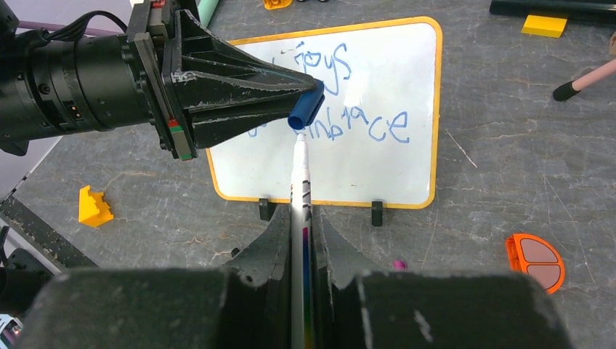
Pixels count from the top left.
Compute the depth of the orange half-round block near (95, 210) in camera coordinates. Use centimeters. 50.3cm
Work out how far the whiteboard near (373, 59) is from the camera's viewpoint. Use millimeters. 325mm
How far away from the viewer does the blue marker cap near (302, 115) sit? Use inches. 7.2in
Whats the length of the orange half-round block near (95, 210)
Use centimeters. 7.2cm
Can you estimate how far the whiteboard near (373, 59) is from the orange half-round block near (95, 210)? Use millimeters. 481mm
